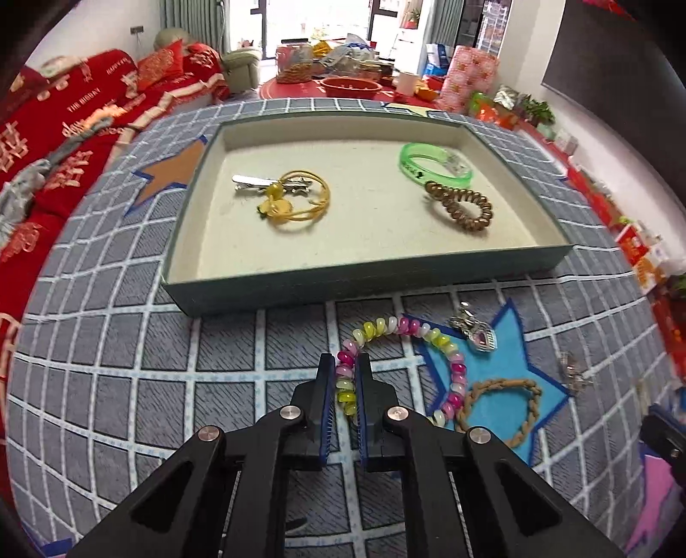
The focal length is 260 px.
**Tell me how far it is between the teal tray seen at (x=365, y=279) and the silver clip seen at (x=258, y=183). No need to be exact.**
Approx. 11 cm

**The spot at (x=306, y=204) farther than the heart pendant seen at (x=480, y=339) by? No need to be exact.**
Approx. 4 cm

**is the silver clip seen at (x=258, y=183) nearer to camera compared to the teal tray seen at (x=365, y=279)**
No

**Is the spot at (x=290, y=73) nearer to the point the photo was taken from than the spot at (x=358, y=330)?**
No

**depth check: the spot at (x=235, y=175) beyond the spot at (x=498, y=187)?**
No

**Camera-wise, the spot at (x=372, y=93) or the spot at (x=153, y=455), which is closer?**
The spot at (x=153, y=455)

